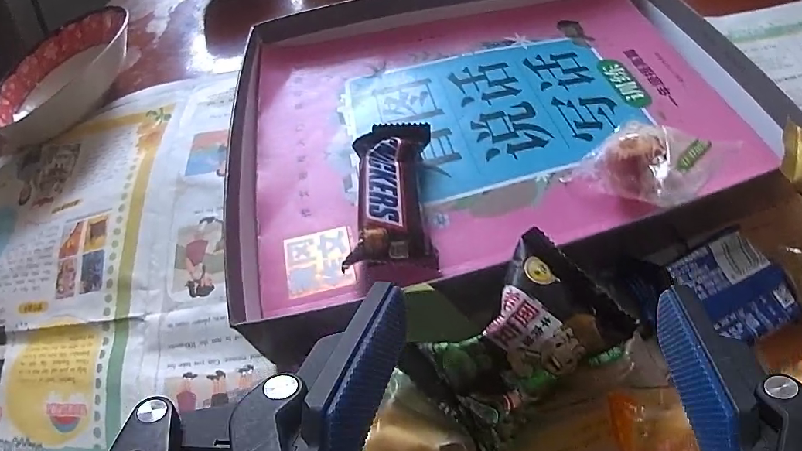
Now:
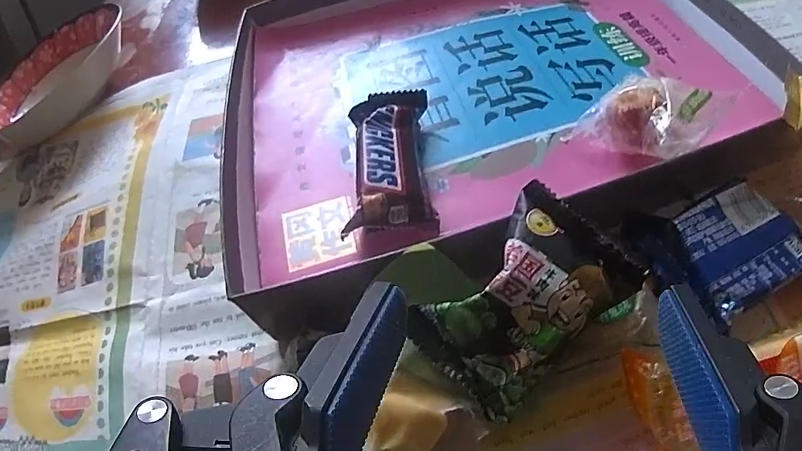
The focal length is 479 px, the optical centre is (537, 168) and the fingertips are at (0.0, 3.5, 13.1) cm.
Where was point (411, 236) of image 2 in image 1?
[411, 273]
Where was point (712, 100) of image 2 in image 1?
[711, 150]
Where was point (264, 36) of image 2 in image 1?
[271, 54]
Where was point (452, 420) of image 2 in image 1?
out of view
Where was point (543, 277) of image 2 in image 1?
[538, 325]
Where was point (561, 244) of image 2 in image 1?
[557, 293]
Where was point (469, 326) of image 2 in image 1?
[465, 366]
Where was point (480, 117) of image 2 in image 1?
[482, 153]
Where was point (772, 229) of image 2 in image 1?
[761, 278]
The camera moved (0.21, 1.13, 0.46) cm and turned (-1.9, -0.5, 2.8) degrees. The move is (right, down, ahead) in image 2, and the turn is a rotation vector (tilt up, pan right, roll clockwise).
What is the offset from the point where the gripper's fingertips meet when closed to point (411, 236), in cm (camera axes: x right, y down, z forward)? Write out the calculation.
Same point in image 1: (411, 273)
Lens distortion: too large to triangulate
Estimated depth ~ 18.4 cm
Right of the camera ~ -5.0 cm
Down from the camera ~ 2.7 cm
Offset = (right, down, depth) - fingertips = (-5.0, 2.7, 18.4) - (0.0, 3.5, 13.1) = (-5.0, -0.8, 5.3) cm
Between the fingers? no
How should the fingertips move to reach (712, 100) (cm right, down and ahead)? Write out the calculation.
Same point in image 1: (711, 150)
Lens distortion: too large to triangulate
Estimated depth ~ 19.5 cm
Right of the camera ~ 7.6 cm
Down from the camera ~ -2.9 cm
Offset = (right, down, depth) - fingertips = (7.6, -2.9, 19.5) - (0.0, 3.5, 13.1) = (7.6, -6.4, 6.4) cm
Between the fingers? no
